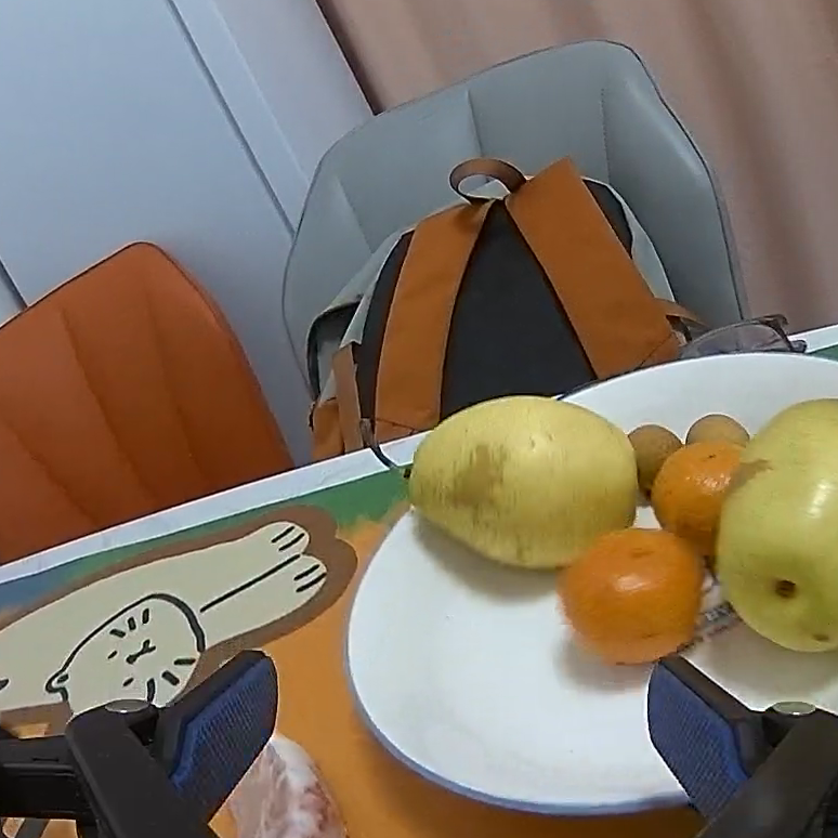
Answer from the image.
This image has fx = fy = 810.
Before I do anything, I need to know how wide the large yellow pear at pixel column 521, row 479 is.
=> Close to 81 millimeters.
Pick the nearer of the white fridge and the white plate.
=> The white plate, it seems.
Please compute the straight-line distance between the white fridge at pixel column 130, row 68 and the large yellow pear at pixel column 521, row 479.
=> It comes to 976 millimeters.
How far away from the viewer does the large yellow pear at pixel column 521, row 479 sit?
=> Maybe 268 millimeters.
